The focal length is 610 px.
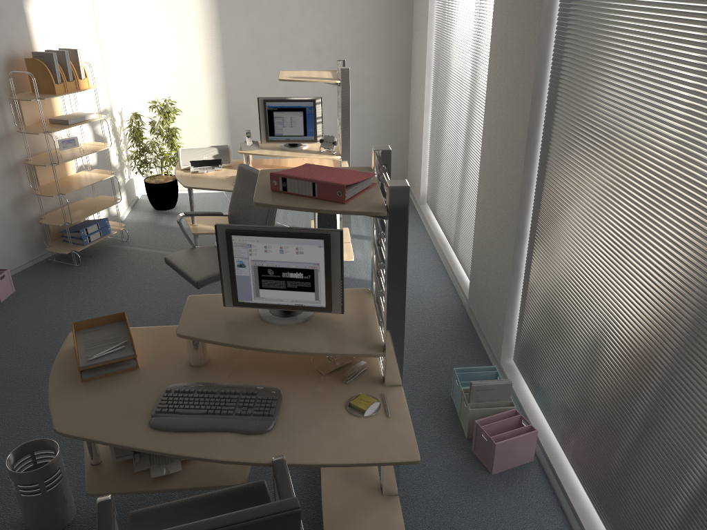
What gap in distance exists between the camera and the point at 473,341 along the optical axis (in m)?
4.06

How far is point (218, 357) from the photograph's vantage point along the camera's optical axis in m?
2.63

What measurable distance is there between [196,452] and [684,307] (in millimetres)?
1697

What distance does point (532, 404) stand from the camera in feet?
11.1

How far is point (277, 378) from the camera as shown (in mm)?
2490

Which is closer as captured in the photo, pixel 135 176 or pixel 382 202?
pixel 382 202

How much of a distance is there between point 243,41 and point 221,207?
170 cm

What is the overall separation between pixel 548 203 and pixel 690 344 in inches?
49.3

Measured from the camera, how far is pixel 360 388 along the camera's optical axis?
2.43m

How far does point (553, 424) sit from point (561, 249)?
2.98ft

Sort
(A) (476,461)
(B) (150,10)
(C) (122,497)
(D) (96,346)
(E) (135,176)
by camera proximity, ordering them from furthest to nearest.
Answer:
(E) (135,176) > (B) (150,10) > (A) (476,461) > (C) (122,497) > (D) (96,346)

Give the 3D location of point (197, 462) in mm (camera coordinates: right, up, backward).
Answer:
(-688, -867, -2693)

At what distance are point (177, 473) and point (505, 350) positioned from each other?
2035 mm

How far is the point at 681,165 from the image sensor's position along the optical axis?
1.97m

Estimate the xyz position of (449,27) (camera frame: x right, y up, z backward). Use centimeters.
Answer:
(78, 194, -498)

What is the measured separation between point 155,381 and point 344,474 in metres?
0.97

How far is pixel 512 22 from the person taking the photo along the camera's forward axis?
3296mm

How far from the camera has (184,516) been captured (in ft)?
6.86

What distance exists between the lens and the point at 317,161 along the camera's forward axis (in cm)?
530

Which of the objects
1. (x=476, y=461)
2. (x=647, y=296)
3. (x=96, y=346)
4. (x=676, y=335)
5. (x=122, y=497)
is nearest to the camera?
(x=676, y=335)

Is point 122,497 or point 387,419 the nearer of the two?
point 387,419

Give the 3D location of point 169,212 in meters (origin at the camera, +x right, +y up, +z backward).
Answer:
(-1.88, 0.53, -6.26)

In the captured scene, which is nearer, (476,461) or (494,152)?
(476,461)
